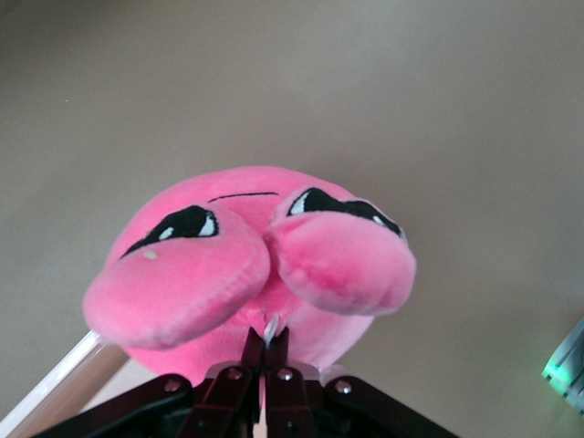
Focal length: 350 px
Tell me the distance between the point at column 545, row 363 and the point at column 387, row 100. I need it in centimeters. Leave out the unit.
46.7
Tell me the distance between the point at column 58, row 305 and the point at column 201, row 201. I need it in centimeters. Leave out the unit.
37.3
Tell me the distance between the point at column 464, row 233 and the point at column 556, row 286. I need it in centimeters. Leave out the unit.
17.5
Find the distance between the point at column 201, row 201 and the camera. I need it in centimeters. Leave out the unit.
19.4
